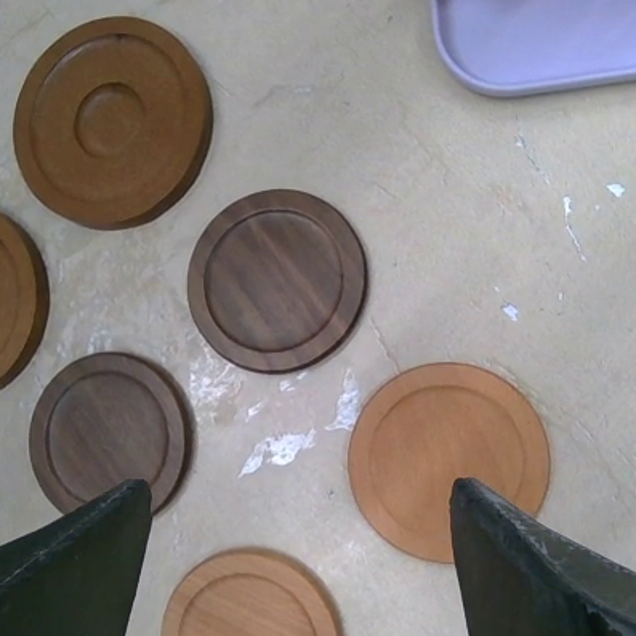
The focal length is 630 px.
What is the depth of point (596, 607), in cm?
7.5
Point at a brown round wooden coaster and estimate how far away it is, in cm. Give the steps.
Location: (277, 284)
Endpoints: (277, 191), (277, 372)
Size in pixels = 372 - 191 = 181 px
True size: about 8.8 cm
Depth = focal length * true size / size in pixels = 630 * 8.8 / 181 = 30.6 cm
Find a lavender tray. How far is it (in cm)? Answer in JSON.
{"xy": [505, 47], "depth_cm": 28.7}
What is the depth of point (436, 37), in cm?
28.8
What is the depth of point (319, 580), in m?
0.30
